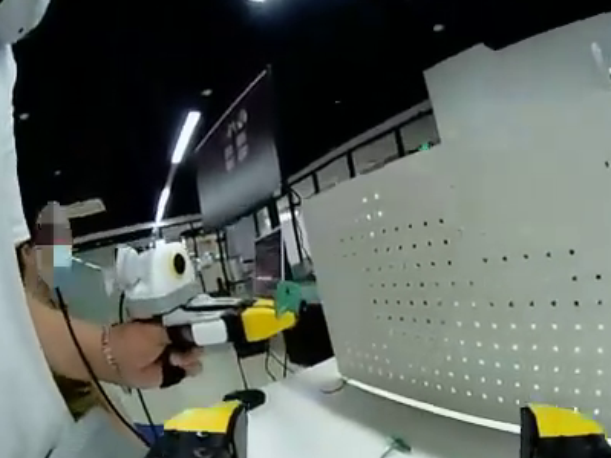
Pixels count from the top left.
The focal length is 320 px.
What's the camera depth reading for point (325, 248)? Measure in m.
0.591

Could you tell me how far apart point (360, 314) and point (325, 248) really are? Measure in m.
0.136

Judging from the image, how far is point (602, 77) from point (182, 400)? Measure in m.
4.292

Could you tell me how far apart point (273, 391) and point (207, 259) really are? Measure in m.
4.359

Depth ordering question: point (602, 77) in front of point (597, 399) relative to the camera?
no

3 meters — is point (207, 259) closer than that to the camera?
no

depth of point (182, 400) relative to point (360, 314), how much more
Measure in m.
1.745

